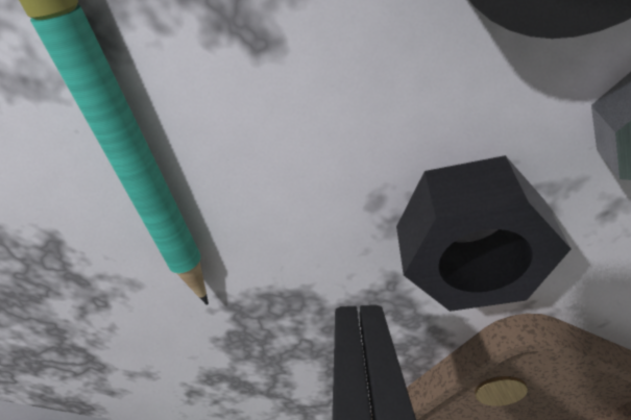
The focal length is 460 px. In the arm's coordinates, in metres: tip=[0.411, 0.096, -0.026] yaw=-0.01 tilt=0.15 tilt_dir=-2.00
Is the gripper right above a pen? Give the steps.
Pen: at (103, 105)
Where the gripper would land: (354, 228)
Offset right in the image ≈ -0.060 m
Offset up in the image ≈ 0.047 m
Image right, in the arm's axes = (cos(yaw), sin(yaw)) = (cos(-0.01), sin(-0.01)) = (1.000, -0.010)
Image up, in the arm's axes = (-sin(yaw), cos(yaw)) = (0.010, 1.000)
Move = offset right × image right + offset up × image up = -0.060 × (1.000, -0.010) + 0.047 × (0.010, 1.000) = (-0.060, 0.048) m
Target = tip + move = (0.411, 0.096) + (-0.060, 0.048) = (0.351, 0.144) m
Length of the move = √((-0.060)² + 0.048²) = 0.077 m
Lined up (within 0.02 m)? 0.077 ≥ 0.02, so no
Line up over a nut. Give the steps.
Nut: at (489, 257)
Where the gripper would land: (354, 228)
Offset right in the image ≈ 0.040 m
Offset up in the image ≈ -0.004 m
Image right, in the arm's axes = (cos(yaw), sin(yaw)) = (cos(-0.01), sin(-0.01)) = (1.000, -0.010)
Image up, in the arm's axes = (-sin(yaw), cos(yaw)) = (0.010, 1.000)
Move = offset right × image right + offset up × image up = 0.040 × (1.000, -0.010) + (-0.004) × (0.010, 1.000) = (0.040, -0.004) m
Target = tip + move = (0.411, 0.096) + (0.040, -0.004) = (0.451, 0.092) m
Length of the move = √(0.040² + (-0.004)²) = 0.040 m
Already lined up (within 0.02 m)? 0.040 ≥ 0.02, so no
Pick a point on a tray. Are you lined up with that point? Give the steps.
Tray: at (553, 386)
Where the gripper would land: (354, 228)
Offset right in the image ≈ 0.087 m
Offset up in the image ≈ -0.088 m
Image right, in the arm's axes = (cos(yaw), sin(yaw)) = (cos(-0.01), sin(-0.01)) = (1.000, -0.010)
Image up, in the arm's axes = (-sin(yaw), cos(yaw)) = (0.010, 1.000)
Move = offset right × image right + offset up × image up = 0.087 × (1.000, -0.010) + (-0.088) × (0.010, 1.000) = (0.086, -0.089) m
Target = tip + move = (0.411, 0.096) + (0.086, -0.089) = (0.497, 0.007) m
Length of the move = √(0.086² + (-0.089)²) = 0.124 m
Lined up (within 0.02 m)? 0.124 ≥ 0.02, so no
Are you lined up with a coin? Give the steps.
Coin: at (501, 391)
Where the gripper would land: (354, 228)
Offset right in the image ≈ 0.064 m
Offset up in the image ≈ -0.089 m
Image right, in the arm's axes = (cos(yaw), sin(yaw)) = (cos(-0.01), sin(-0.01)) = (1.000, -0.010)
Image up, in the arm's axes = (-sin(yaw), cos(yaw)) = (0.010, 1.000)
Move = offset right × image right + offset up × image up = 0.064 × (1.000, -0.010) + (-0.089) × (0.010, 1.000) = (0.063, -0.090) m
Target = tip + move = (0.411, 0.096) + (0.063, -0.090) = (0.474, 0.006) m
Length of the move = √(0.063² + (-0.090)²) = 0.110 m
Lined up (within 0.02 m)? 0.110 ≥ 0.02, so no
